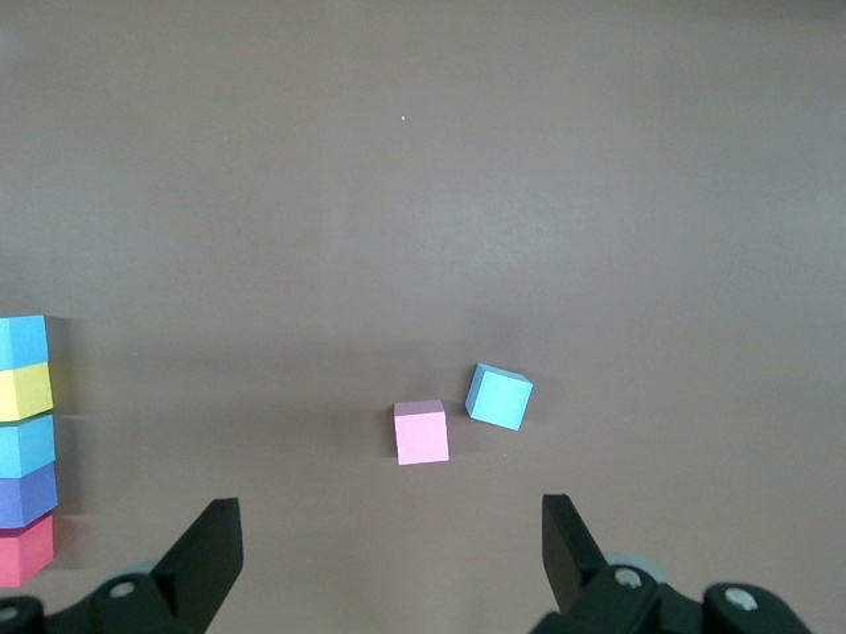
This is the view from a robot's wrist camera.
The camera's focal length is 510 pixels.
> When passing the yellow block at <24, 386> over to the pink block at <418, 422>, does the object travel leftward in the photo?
no
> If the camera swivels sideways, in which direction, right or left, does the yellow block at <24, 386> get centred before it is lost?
left
